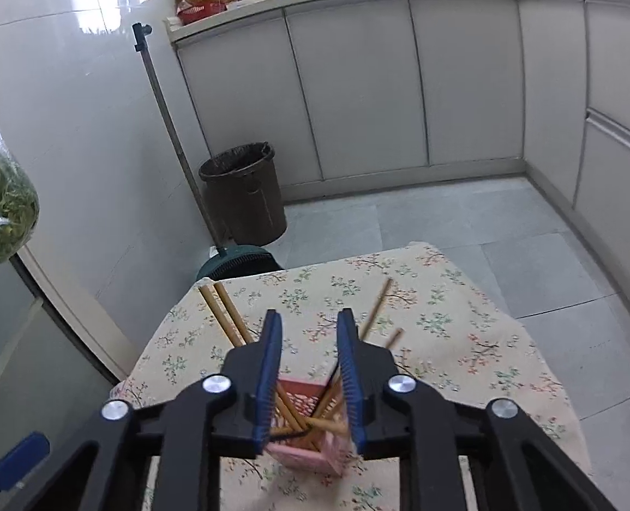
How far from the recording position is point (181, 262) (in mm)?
968

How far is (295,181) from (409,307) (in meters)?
0.91

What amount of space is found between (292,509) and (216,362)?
246 mm

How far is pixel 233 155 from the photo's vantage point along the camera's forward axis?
115.9 centimetres

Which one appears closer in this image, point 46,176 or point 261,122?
point 46,176

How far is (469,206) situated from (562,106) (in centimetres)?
49.3

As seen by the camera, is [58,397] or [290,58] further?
[290,58]

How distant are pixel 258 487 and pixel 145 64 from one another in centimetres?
82.5

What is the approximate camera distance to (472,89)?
3.223ft

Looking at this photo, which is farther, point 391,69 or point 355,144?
point 355,144

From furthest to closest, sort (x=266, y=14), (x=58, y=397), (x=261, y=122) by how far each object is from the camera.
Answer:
(x=261, y=122) > (x=266, y=14) > (x=58, y=397)

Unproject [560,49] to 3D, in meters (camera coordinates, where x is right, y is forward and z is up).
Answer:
(0.722, 0.639, 0.585)

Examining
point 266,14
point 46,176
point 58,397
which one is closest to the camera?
point 58,397

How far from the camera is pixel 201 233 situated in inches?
43.36

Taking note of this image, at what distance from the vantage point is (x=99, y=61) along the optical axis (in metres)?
0.60

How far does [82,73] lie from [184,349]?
2.148 feet

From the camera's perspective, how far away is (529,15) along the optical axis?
2.351 ft

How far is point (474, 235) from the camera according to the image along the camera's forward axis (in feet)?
3.20

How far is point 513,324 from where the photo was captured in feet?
1.33

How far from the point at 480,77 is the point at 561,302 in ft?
2.59

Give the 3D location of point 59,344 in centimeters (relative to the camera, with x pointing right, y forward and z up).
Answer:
(-39.5, 39.8, -14.4)

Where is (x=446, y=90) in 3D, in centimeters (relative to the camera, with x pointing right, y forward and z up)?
(45.9, 99.8, 56.7)

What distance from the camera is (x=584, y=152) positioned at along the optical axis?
0.69 metres
